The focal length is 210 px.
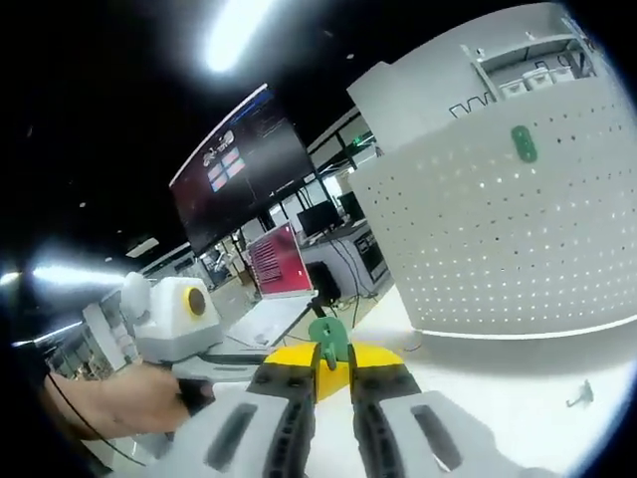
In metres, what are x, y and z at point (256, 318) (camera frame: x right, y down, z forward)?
(-0.273, 0.269, 0.703)

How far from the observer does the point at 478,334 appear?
0.988 feet

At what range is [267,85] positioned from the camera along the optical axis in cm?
47.2

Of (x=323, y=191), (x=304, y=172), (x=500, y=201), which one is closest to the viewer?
(x=500, y=201)

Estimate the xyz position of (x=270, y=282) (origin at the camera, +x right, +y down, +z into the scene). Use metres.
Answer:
(-0.240, 0.149, 0.799)

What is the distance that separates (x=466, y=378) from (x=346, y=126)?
406.5 cm

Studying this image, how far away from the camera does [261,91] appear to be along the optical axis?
1.576 ft

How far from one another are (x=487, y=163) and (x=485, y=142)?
27 millimetres

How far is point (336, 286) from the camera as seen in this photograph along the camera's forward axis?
2687mm

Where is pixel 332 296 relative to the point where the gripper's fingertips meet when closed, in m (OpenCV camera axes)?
(0.015, 0.603, 2.499)

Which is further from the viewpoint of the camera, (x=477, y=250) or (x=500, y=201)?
(x=477, y=250)

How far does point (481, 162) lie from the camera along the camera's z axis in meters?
0.20

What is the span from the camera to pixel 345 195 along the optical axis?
369.8 cm

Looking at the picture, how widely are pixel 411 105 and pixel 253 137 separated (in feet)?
8.03

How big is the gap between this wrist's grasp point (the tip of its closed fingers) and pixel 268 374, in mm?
70

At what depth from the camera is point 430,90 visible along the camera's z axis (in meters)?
1.82

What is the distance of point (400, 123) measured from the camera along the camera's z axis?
89.74 inches

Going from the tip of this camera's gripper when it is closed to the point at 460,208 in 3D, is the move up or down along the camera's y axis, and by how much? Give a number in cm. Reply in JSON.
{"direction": "up", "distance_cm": 10.5}

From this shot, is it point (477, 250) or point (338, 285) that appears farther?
point (338, 285)

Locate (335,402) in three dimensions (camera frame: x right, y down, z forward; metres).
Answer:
(0.010, 0.317, 0.334)

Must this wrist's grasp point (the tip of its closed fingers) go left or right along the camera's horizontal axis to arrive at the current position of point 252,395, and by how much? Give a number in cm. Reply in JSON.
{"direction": "left", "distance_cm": 3.7}

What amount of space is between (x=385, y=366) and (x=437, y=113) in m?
2.78

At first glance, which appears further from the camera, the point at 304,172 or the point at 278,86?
the point at 278,86

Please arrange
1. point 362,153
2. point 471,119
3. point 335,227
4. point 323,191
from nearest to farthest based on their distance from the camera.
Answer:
point 471,119, point 335,227, point 362,153, point 323,191

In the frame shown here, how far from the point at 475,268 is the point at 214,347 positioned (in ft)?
1.14

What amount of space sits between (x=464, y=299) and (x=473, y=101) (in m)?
2.58

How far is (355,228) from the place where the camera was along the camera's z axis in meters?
2.48
